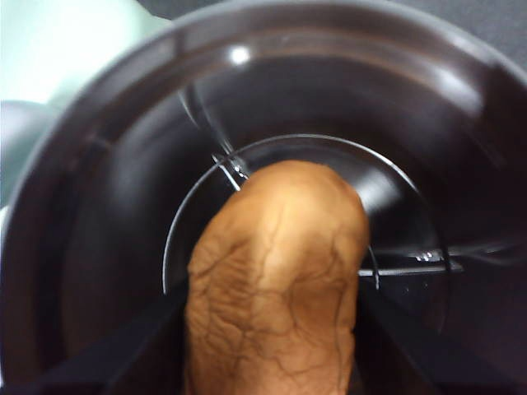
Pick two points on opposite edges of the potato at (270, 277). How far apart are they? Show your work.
Actual size ~ 4.6 cm
Endpoints: (188, 276), (357, 279)
Apparent size = sqrt((357 - 188)**2 + (279 - 276)**2) = 169 px
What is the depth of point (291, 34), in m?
0.134
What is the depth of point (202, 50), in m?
0.139
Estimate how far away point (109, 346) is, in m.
0.079
